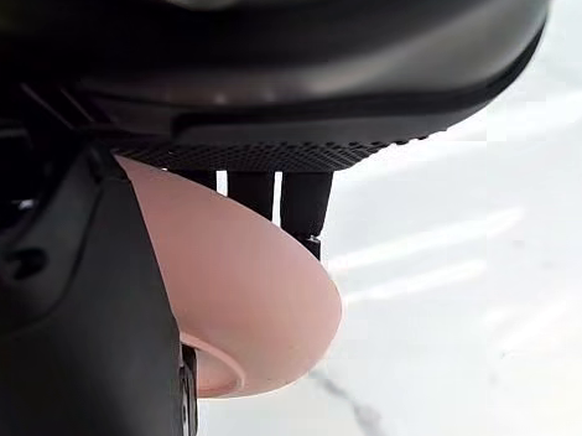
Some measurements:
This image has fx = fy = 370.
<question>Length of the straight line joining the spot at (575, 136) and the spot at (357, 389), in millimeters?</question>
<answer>338 millimeters</answer>
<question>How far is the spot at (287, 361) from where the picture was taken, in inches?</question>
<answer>4.3 inches</answer>
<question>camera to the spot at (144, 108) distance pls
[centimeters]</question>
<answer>4.7 centimeters</answer>
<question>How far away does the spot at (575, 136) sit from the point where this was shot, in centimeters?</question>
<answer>41.8 centimeters</answer>
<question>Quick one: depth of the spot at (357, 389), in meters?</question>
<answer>0.362 meters</answer>
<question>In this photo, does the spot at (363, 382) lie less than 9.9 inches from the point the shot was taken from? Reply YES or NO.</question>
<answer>NO</answer>
